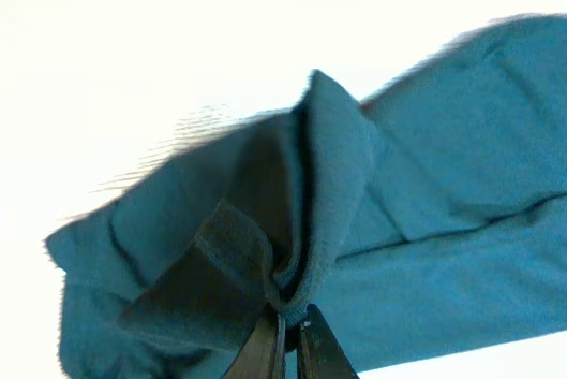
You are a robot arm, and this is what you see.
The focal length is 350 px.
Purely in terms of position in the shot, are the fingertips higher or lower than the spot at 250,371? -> higher
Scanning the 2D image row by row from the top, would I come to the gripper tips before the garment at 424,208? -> no
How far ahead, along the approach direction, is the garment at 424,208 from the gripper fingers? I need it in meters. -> 0.220
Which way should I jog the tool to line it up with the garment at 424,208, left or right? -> right
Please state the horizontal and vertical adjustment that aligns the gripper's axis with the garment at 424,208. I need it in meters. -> right by 0.125 / down by 0.086
